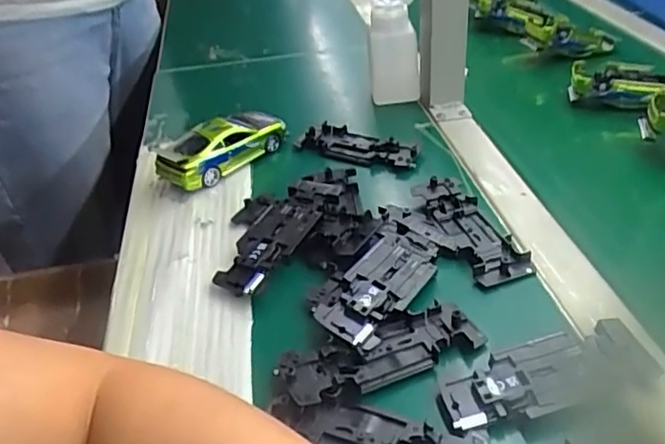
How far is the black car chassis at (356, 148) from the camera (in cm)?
59.2
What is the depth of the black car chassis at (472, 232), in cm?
47.5
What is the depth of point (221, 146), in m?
0.554
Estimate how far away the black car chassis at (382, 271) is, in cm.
43.3
